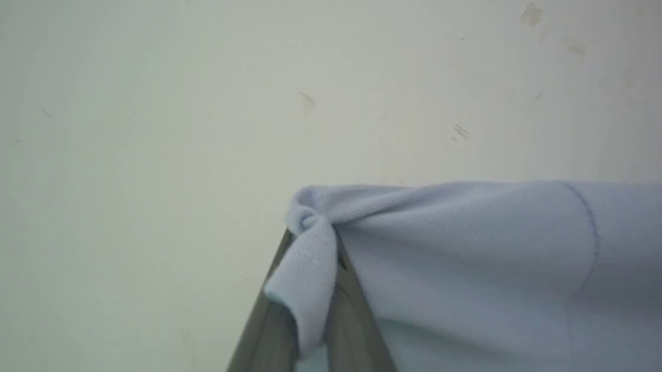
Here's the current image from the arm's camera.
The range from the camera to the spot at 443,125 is 23.4 cm.
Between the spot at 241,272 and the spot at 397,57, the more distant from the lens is the spot at 241,272.
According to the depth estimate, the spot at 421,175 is 23.7 cm from the camera.
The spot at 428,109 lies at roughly 23.1 cm from the camera.
